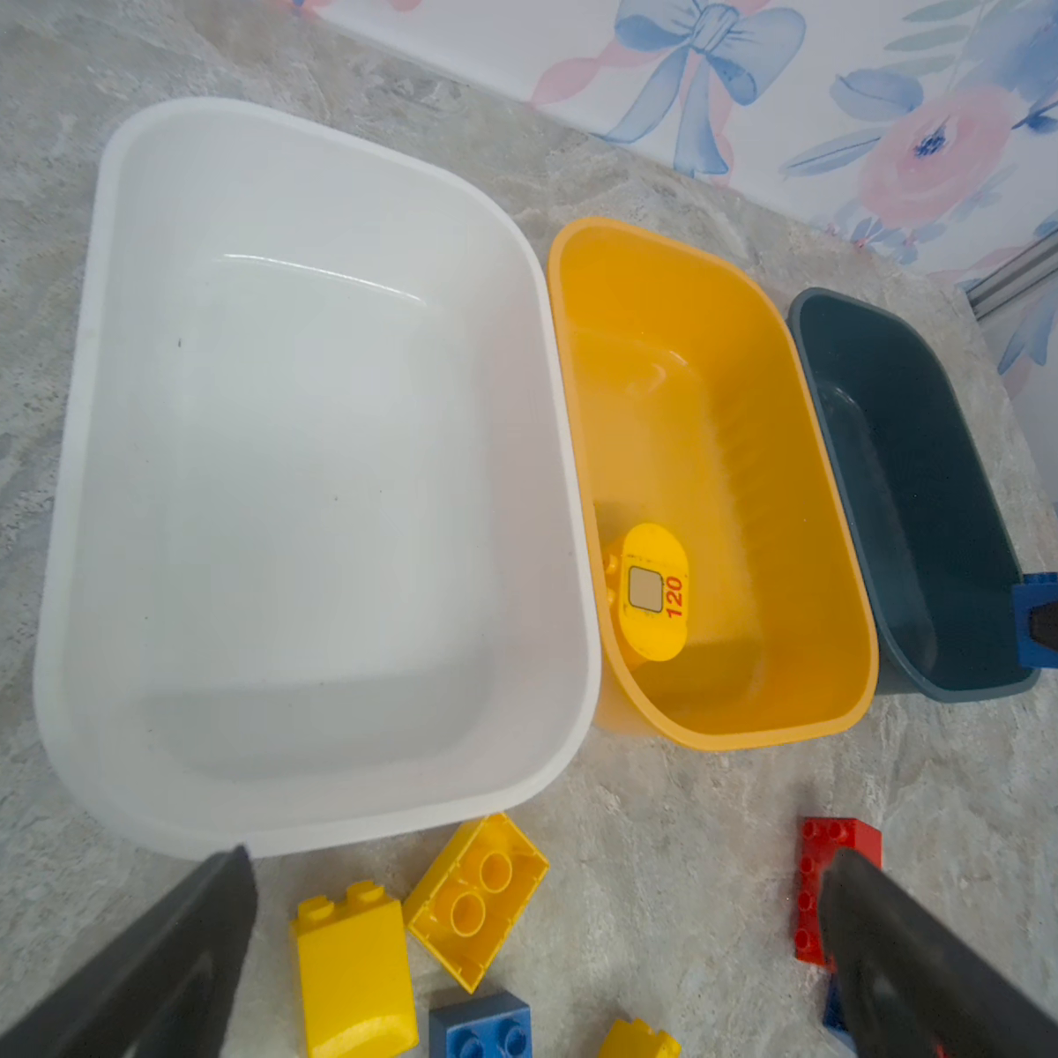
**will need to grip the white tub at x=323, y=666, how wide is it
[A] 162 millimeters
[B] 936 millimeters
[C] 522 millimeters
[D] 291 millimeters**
A

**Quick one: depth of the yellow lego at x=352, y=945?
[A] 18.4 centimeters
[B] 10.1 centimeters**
A

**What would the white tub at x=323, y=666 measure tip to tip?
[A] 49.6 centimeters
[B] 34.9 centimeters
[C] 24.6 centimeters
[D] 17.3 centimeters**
C

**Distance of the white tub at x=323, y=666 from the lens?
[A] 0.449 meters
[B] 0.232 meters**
B

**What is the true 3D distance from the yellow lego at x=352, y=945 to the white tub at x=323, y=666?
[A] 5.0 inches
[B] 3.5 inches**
B

